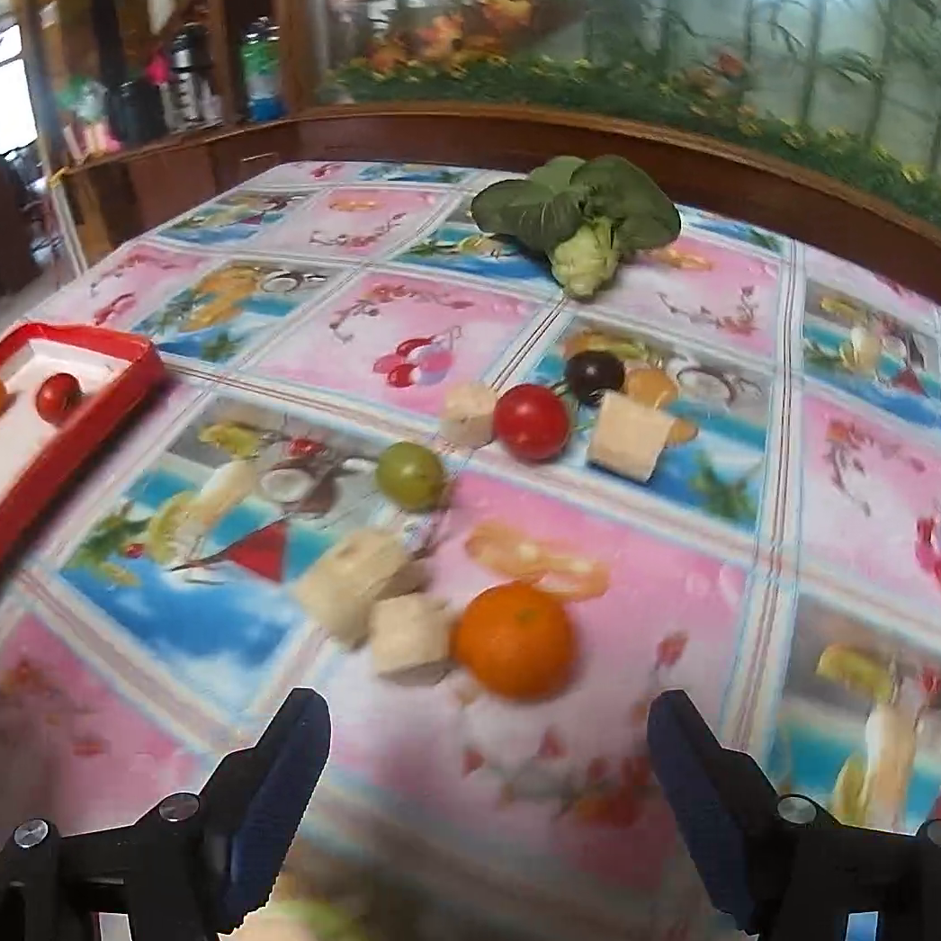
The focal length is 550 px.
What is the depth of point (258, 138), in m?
1.057
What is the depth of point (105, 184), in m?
1.353
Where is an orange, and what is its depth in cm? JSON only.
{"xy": [515, 642], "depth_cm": 15.4}
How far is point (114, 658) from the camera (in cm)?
17.3
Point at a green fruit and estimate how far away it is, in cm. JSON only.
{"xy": [410, 476], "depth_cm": 19.9}
